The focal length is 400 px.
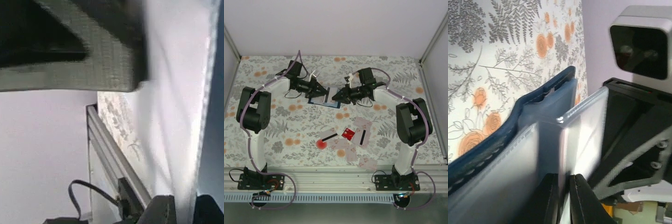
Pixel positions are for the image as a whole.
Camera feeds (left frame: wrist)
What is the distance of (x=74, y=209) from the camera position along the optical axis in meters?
0.924

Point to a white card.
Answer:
(171,33)

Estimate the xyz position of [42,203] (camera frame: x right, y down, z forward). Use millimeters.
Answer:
(-139, 189, 887)

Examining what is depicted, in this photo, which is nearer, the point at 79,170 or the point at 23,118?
the point at 23,118

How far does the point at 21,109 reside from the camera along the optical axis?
2.510 ft

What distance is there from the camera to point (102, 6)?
0.317ft

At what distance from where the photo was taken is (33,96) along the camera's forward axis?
2.491 ft

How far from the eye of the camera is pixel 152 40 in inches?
3.57

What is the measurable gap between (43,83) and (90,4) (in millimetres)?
35

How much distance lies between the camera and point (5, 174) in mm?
821

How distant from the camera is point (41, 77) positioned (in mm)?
124

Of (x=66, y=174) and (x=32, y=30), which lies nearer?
(x=32, y=30)

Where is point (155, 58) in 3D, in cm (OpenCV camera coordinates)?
(1.0, -1.2, 9.1)

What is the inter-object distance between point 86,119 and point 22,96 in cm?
13.7

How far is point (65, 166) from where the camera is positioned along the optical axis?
0.860m

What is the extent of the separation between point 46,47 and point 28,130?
668 mm

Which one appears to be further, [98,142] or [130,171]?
[98,142]
